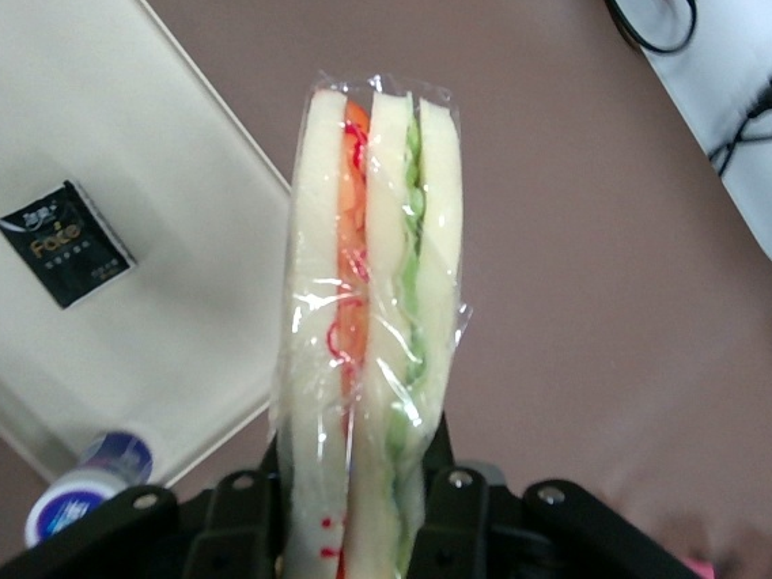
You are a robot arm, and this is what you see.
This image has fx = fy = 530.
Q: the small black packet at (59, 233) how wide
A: The small black packet at (59, 233): about 2.1 in.
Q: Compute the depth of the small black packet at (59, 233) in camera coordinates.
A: I'd say 13.7 in.
